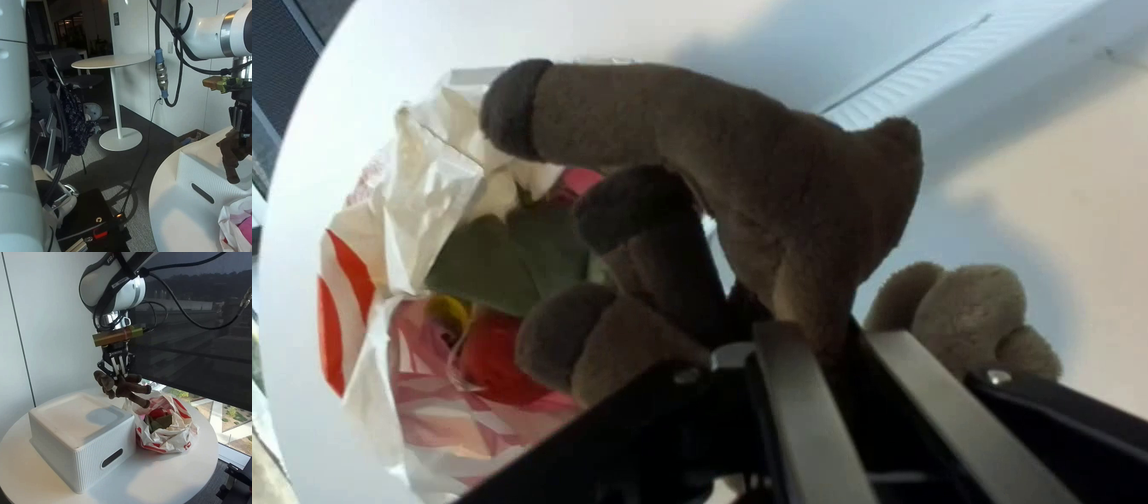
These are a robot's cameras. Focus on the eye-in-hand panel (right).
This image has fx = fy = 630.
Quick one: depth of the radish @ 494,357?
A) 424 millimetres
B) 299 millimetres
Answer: A
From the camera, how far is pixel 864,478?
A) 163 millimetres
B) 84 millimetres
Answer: B
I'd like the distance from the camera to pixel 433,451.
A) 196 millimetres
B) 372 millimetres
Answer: B
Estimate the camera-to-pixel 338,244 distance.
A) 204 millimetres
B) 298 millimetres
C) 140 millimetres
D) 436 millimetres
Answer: D
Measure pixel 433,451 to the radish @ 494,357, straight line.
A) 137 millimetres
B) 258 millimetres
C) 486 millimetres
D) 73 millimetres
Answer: D
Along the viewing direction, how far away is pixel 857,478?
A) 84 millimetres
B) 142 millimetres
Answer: A
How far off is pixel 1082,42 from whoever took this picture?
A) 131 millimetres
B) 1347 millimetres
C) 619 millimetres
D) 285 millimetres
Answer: D
